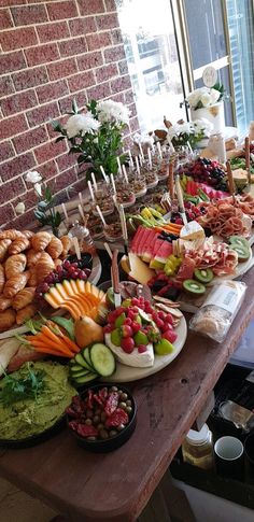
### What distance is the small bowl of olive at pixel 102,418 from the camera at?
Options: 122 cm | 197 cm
122 cm

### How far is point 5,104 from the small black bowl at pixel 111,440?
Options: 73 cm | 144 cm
144 cm

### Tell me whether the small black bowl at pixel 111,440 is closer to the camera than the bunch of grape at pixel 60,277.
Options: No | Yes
Yes

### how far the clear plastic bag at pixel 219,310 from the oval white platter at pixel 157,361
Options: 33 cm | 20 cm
20 cm

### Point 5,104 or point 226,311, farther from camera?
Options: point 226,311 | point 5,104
point 5,104

